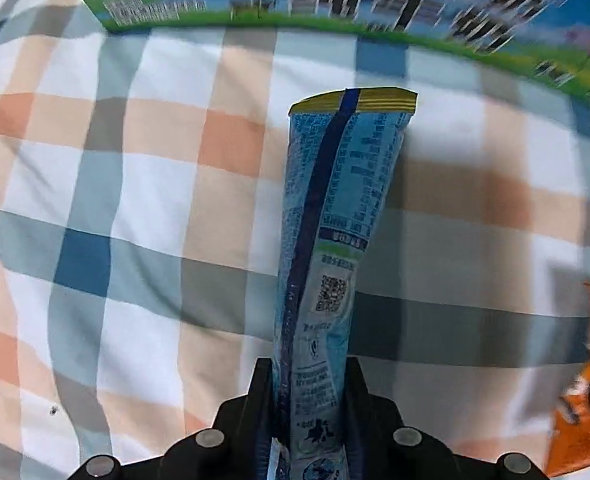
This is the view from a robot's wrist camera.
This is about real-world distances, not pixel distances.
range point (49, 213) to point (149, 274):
0.072 m.
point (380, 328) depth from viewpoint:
0.169 m.
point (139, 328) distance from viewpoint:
0.164 m.
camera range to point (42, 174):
0.170 m.
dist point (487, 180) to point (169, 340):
0.185 m.
